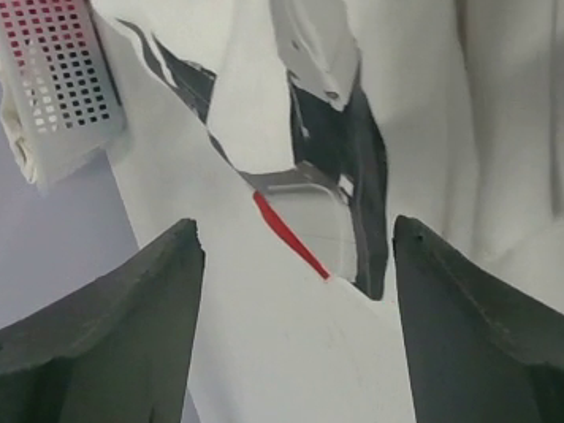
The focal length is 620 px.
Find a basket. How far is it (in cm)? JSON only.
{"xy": [49, 72], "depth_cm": 64.4}
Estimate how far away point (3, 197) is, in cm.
92.0
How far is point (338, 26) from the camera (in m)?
0.17
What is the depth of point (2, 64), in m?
0.61
